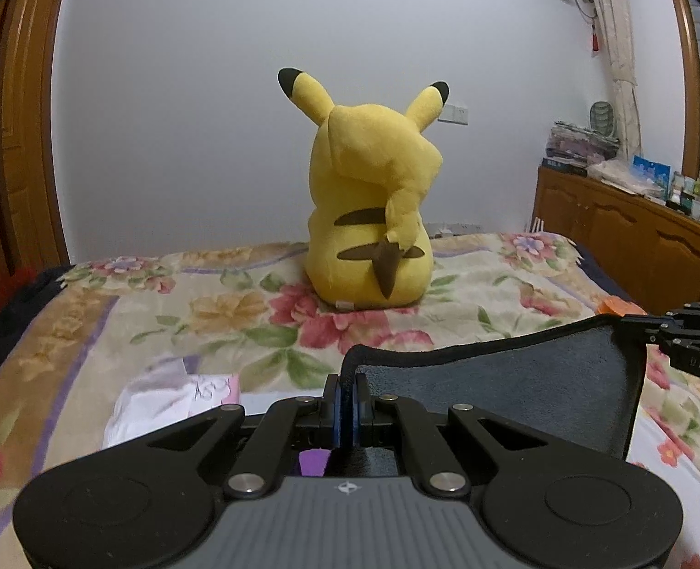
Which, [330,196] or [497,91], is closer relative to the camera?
[330,196]

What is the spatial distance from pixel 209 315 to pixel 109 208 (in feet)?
4.014

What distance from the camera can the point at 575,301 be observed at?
0.656 metres

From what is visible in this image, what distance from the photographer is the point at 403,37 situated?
4.094ft

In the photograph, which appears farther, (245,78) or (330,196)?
(245,78)

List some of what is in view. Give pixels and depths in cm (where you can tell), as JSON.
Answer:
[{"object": "yellow plush toy", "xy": [373, 202], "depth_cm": 54.3}, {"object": "wooden cabinet", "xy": [621, 233], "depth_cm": 113.0}, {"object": "dark grey towel", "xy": [497, 389]}, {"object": "bed", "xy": [117, 317], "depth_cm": 49.4}]

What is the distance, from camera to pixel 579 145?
1.340m

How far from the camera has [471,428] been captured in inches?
3.11

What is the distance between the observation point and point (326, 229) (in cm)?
58.6

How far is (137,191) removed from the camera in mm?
1296

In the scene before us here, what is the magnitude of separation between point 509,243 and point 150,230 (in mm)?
1476

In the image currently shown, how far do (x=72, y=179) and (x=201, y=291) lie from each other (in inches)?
50.30

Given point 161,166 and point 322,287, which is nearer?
point 322,287

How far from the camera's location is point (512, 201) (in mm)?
1706

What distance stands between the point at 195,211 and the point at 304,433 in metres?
1.526

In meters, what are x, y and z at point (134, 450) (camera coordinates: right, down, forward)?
(-0.050, 0.038, 0.061)

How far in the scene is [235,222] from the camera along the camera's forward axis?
1.465 metres

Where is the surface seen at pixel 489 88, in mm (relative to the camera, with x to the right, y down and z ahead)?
(699, -998, 1410)
